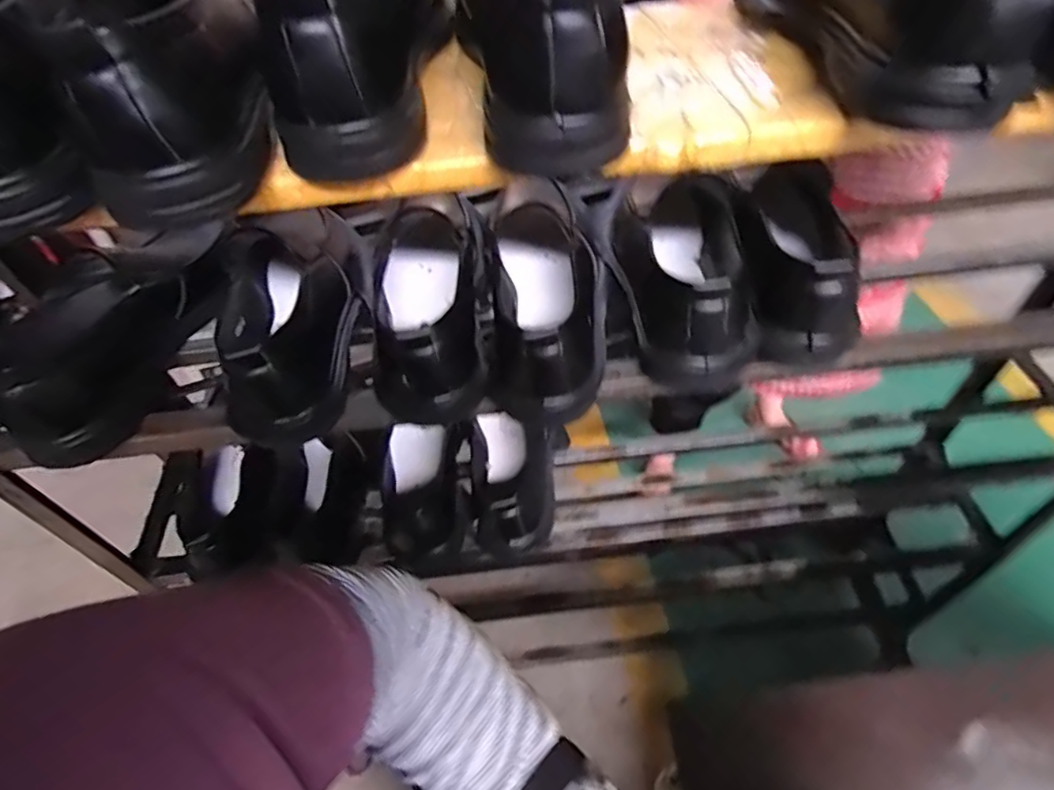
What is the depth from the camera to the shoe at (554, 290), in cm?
53.8
